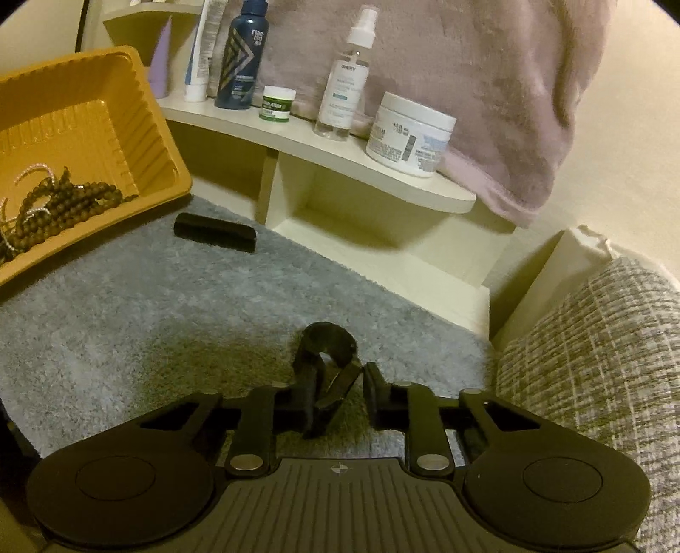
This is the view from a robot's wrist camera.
Q: Which one is closer to the lens, the surface at (x=494, y=292) or the surface at (x=513, y=227), in this image?
A: the surface at (x=494, y=292)
B: the surface at (x=513, y=227)
A: B
Q: Depth ordering question: the surface at (x=230, y=309) in front of the surface at (x=468, y=267) relative to the camera?
A: Yes
B: No
A: A
Q: How much distance separates the camera from the surface at (x=227, y=267)?
A: 117 millimeters
B: 238 millimeters
C: 485 millimeters
A: B
Q: What depth does the camera see the surface at (x=496, y=330) at?
A: 202 millimeters
B: 367 millimeters
C: 1206 millimeters
D: 665 millimeters
A: B
